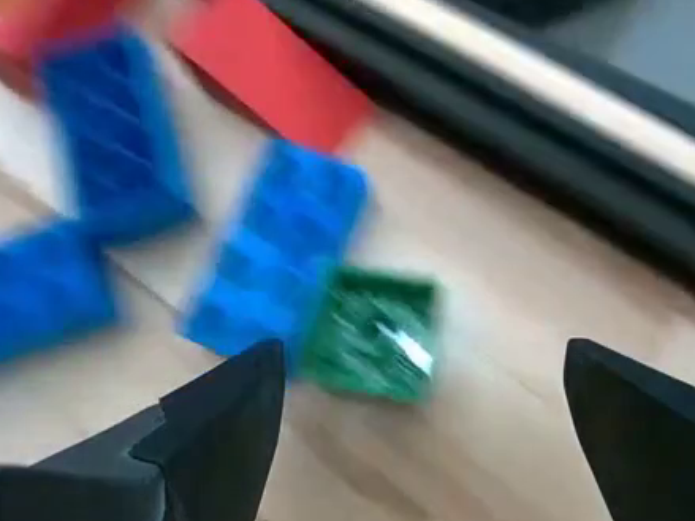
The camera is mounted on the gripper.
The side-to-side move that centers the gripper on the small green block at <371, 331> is 12 mm left.
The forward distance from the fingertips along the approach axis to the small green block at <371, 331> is 25 mm.
